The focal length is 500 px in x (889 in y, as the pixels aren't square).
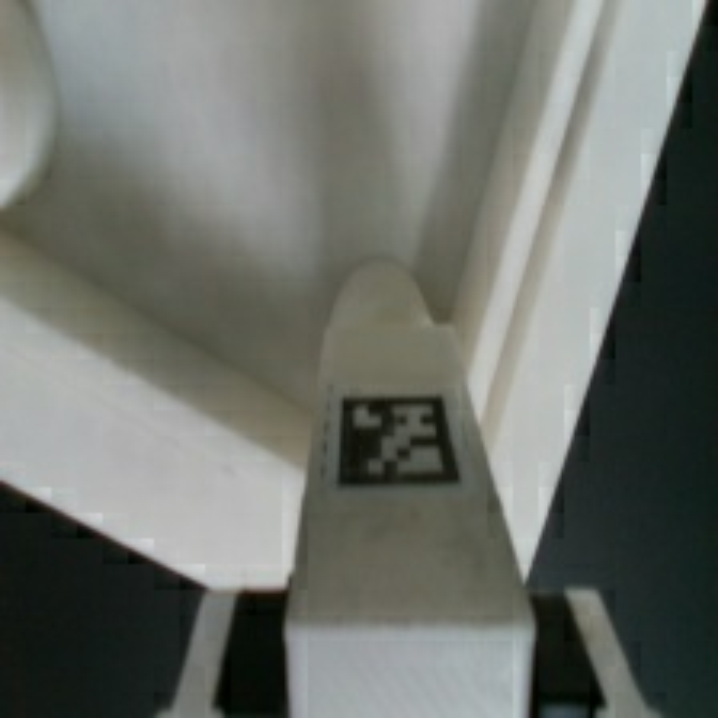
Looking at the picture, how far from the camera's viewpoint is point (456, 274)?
161mm

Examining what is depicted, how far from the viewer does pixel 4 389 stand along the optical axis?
0.12 m

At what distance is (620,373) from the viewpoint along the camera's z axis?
17.3 centimetres

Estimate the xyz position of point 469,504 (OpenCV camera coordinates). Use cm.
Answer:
(1.6, 1.3, 7.5)

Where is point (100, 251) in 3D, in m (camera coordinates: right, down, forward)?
(-0.077, -0.017, 0.149)

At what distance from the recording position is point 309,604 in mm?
64

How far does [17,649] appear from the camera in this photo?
16.8 centimetres

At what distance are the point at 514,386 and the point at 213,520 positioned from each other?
8.3 centimetres

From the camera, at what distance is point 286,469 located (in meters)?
0.14

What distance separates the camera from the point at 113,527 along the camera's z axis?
0.13 m

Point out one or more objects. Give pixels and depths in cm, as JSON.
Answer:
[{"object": "leg", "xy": [402, 482], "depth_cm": 7.7}]

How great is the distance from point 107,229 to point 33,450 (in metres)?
0.04

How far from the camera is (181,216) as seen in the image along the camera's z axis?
0.15 m

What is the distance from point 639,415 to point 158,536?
0.513ft

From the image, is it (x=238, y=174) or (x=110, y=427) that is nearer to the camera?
(x=110, y=427)

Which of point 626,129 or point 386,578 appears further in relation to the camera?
point 626,129

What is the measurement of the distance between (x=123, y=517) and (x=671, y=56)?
15.4 cm

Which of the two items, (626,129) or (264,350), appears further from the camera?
(264,350)
